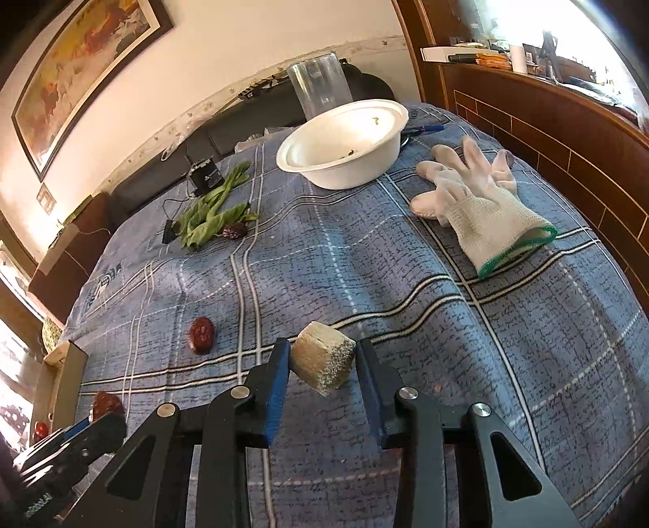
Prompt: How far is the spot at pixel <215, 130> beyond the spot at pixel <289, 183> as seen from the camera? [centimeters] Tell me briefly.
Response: The gap is 71.4cm.

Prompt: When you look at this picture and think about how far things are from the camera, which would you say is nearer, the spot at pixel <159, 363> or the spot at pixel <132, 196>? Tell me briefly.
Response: Going with the spot at pixel <159, 363>.

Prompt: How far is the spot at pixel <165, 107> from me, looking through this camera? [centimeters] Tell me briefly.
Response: About 101.5cm from the camera.

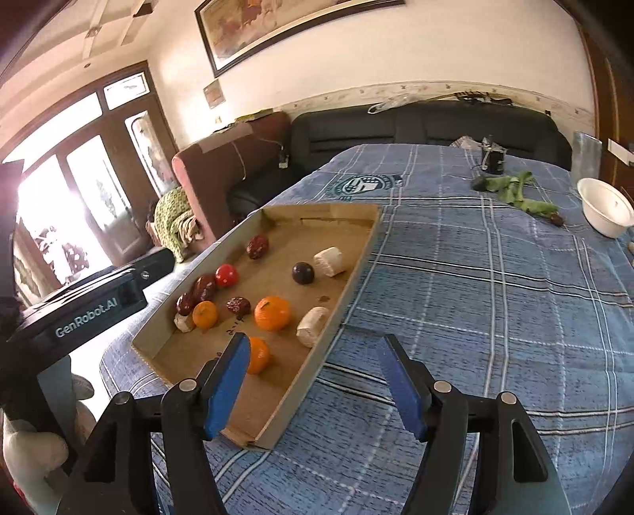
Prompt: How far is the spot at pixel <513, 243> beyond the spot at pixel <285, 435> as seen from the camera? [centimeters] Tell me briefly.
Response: The gap is 7.8cm.

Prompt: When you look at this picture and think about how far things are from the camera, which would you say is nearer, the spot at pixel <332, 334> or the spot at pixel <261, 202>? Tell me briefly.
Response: Going with the spot at pixel <332, 334>.

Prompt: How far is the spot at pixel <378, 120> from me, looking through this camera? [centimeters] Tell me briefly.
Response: About 117.5cm from the camera.

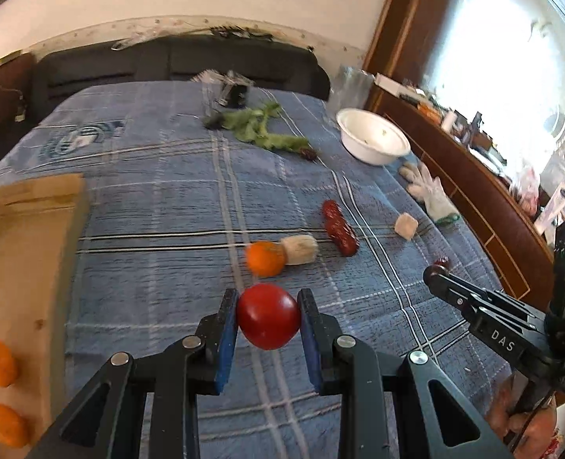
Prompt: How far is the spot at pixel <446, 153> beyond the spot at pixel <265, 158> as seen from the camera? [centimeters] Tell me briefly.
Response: The gap is 33.7cm.

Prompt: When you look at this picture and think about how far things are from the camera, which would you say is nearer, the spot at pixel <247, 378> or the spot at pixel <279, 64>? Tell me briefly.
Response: Going with the spot at pixel <247, 378>.

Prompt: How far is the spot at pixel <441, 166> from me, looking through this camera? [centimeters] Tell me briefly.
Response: About 67.3cm from the camera.

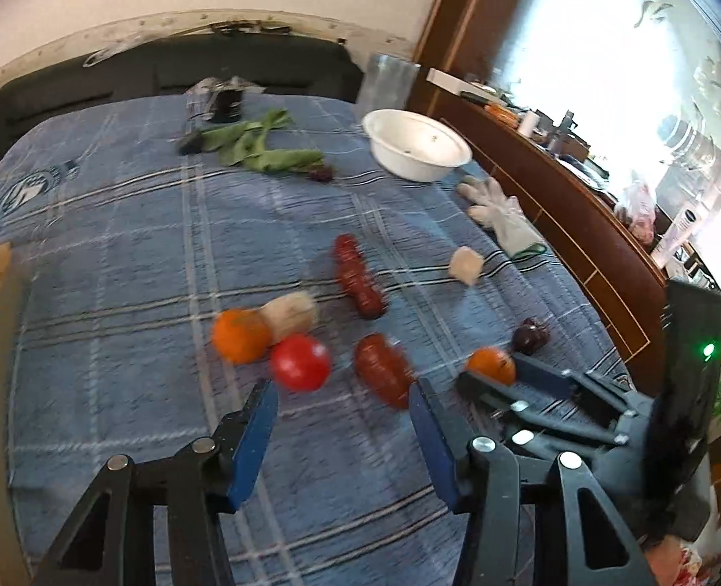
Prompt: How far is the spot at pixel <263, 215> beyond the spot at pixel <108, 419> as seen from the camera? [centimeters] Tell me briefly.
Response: The gap is 13.6cm.

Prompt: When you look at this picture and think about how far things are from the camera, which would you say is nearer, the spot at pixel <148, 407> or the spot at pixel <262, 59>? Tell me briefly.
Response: Going with the spot at pixel <148, 407>.

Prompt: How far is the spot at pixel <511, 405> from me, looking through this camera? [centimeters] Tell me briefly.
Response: About 13.9cm from the camera.

